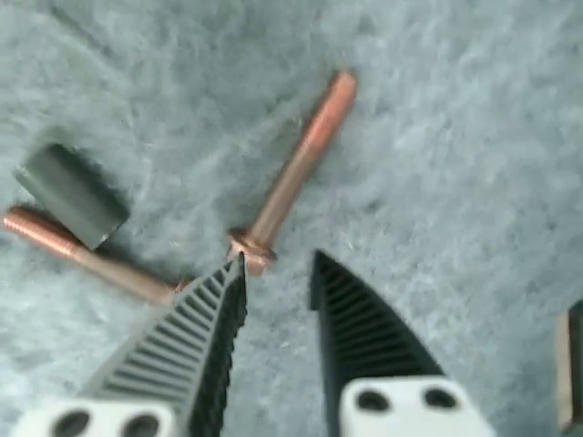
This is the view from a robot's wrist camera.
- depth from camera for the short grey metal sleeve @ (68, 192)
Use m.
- About 0.139 m from the camera.
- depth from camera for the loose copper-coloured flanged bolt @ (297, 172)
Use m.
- About 0.138 m from the camera.
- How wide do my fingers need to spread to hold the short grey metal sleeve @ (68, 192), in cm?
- I'd estimate 2.1 cm.
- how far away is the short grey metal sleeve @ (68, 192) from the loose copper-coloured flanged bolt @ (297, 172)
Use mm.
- Roughly 77 mm.
